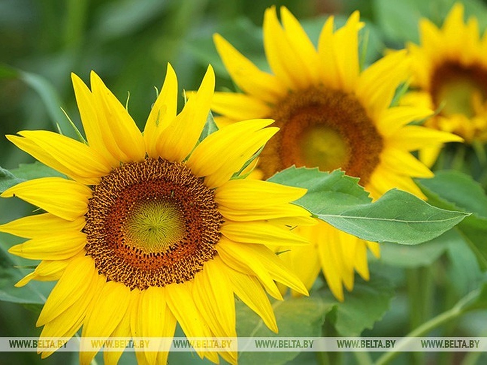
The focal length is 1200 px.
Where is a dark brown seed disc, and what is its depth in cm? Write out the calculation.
Location: (151, 224)
Edge pixels: (87, 238), (217, 210)
Span in the image = sqrt((217 - 87)**2 + (238 - 210)**2) = 133 px
Real span ~ 9.0 cm
Distance from the camera = focal length * real span / span in the image = 1200 * 9.0 / 133 = 81.2 cm
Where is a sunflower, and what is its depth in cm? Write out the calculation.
Location: (328, 126)
Edge pixels: (282, 7), (367, 277)
Span in the image = sqrt((367 - 282)**2 + (277 - 7)**2) = 283 px
Real span ~ 22.3 cm
Distance from the camera = focal length * real span / span in the image = 1200 * 22.3 / 283 = 94.6 cm
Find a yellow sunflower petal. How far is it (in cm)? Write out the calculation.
Location: (187, 123)
Edge pixels: (167, 159), (214, 72)
Span in the image = sqrt((214 - 167)**2 + (159 - 72)**2) = 99 px
Real span ~ 6.3 cm
Distance from the camera = focal length * real span / span in the image = 1200 * 6.3 / 99 = 76.4 cm
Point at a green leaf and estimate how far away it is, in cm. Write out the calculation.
Location: (367, 213)
Edge pixels: (270, 180), (450, 228)
Span in the image = sqrt((450 - 270)**2 + (228 - 180)**2) = 186 px
Real span ~ 12.3 cm
Distance from the camera = focal length * real span / span in the image = 1200 * 12.3 / 186 = 79.4 cm
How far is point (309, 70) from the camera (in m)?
0.943
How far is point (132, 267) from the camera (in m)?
0.802
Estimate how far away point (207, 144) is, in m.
0.775
